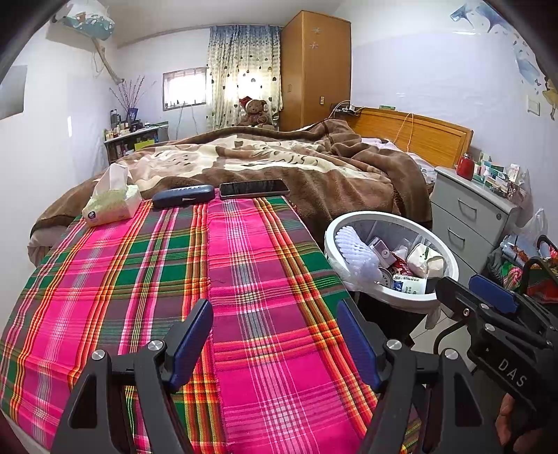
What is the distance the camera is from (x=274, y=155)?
38.01 inches

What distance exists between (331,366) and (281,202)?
33.9 centimetres

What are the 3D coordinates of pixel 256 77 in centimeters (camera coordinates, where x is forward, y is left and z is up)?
(206.4, 25.5, 208.0)

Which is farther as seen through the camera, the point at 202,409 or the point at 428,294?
the point at 428,294

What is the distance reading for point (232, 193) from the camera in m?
0.461

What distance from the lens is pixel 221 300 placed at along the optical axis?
0.229 meters

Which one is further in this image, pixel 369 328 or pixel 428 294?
pixel 428 294

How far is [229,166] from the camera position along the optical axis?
33.24 inches

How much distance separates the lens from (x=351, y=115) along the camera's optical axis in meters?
1.629

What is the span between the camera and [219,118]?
222.9 centimetres

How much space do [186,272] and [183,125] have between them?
2684 mm

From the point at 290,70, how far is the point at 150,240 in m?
2.437

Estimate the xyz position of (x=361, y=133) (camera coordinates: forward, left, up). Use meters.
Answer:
(1.613, -0.751, 0.993)

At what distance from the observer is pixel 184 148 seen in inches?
51.45

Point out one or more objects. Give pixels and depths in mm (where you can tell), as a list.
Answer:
- pink plaid cloth [243,279]: 258 mm
- phone [254,189]: 484 mm
- dark glasses case [182,196]
- brown blanket [279,157]: 946 mm
- tissue pack [111,203]: 362 mm

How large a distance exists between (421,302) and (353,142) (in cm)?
124.1

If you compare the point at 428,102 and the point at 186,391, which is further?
the point at 428,102

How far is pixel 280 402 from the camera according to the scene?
139 millimetres
